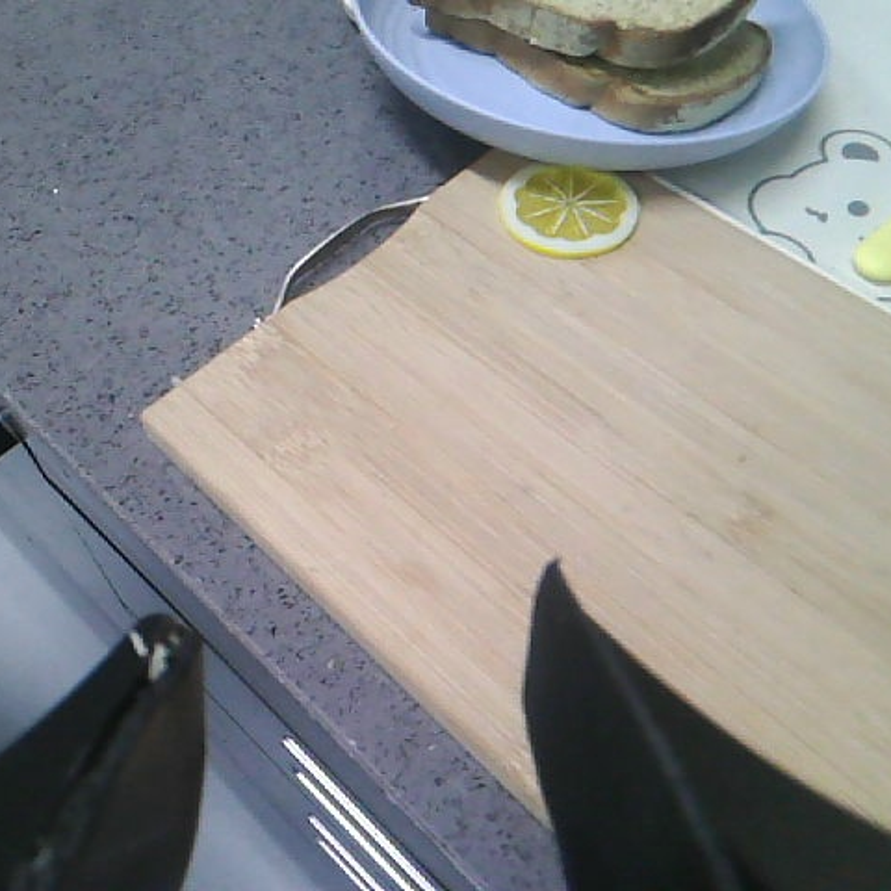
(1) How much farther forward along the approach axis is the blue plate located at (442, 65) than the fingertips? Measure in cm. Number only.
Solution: 37.7
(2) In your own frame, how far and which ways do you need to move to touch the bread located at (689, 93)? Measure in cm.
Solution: 14.8 to the right, 6.5 up and 33.1 forward
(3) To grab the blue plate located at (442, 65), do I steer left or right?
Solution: right
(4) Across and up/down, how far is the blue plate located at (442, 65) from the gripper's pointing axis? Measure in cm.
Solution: 4.4 to the right and 7.7 up
